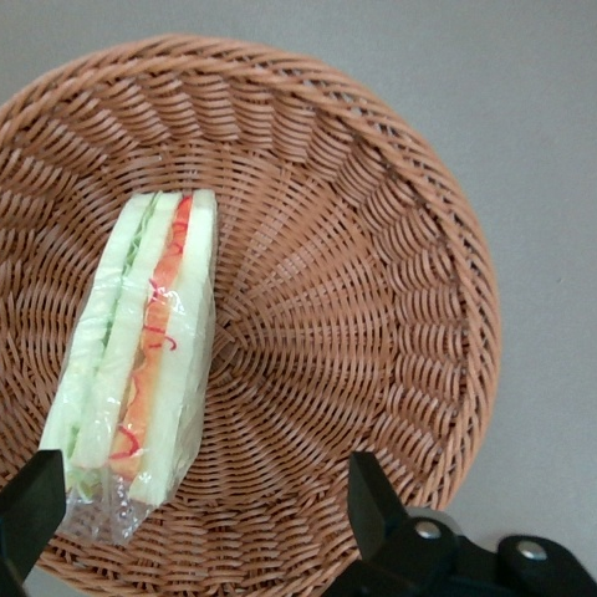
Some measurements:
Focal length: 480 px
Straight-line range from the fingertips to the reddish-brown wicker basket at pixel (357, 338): 5.2 in.
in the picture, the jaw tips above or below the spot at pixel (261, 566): Above.
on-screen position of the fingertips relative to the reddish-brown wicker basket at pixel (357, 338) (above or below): Below.
